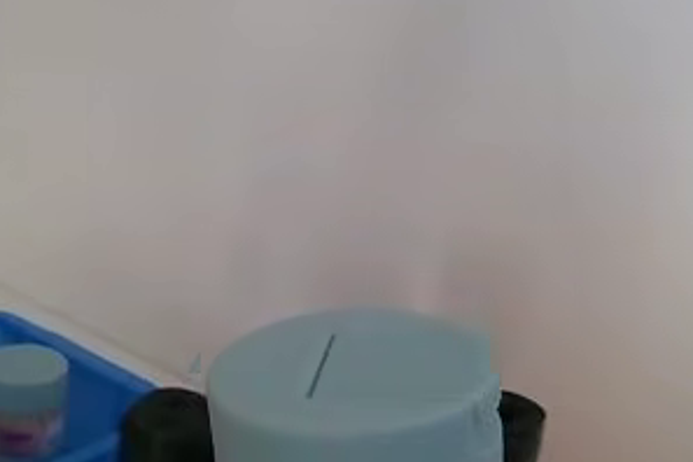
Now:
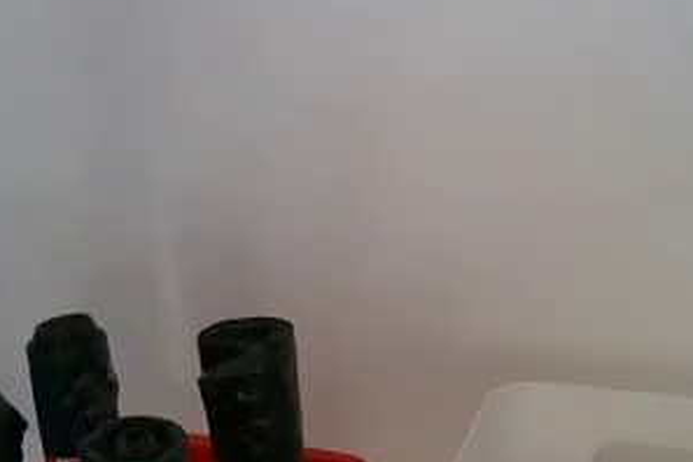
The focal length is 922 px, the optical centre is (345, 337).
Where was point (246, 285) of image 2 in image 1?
[497, 333]
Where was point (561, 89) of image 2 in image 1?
out of view
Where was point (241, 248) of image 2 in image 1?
[504, 292]
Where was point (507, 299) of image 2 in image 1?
out of view
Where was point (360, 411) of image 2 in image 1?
out of view
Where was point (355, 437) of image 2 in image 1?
out of view
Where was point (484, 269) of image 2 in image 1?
out of view
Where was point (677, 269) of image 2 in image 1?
out of view
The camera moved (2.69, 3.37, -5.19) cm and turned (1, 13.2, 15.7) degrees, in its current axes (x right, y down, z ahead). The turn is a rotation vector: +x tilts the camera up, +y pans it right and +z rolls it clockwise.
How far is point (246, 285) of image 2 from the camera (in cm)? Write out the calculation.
In image 1: (497, 333)
Lens distortion: small
Without the rotation = (497, 333) rotated by (-1, -13.2, -15.7) degrees = (281, 337)
Disparity in y = 337 − 285 = 52 px
Pixels from centre = 337 − 337 = 0 px
Depth = (focal length × move down − pixels from centre × move ahead) ÷ disparity = (922 × 3.37 − 0 × (-5.19)) ÷ 52 = (3107.14 − 0) ÷ 52 = 3107.14 ÷ 52 = 59.8 cm
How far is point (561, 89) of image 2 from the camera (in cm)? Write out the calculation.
In image 1: out of view, so can't triangulate
Depth ≈ 49.8 cm
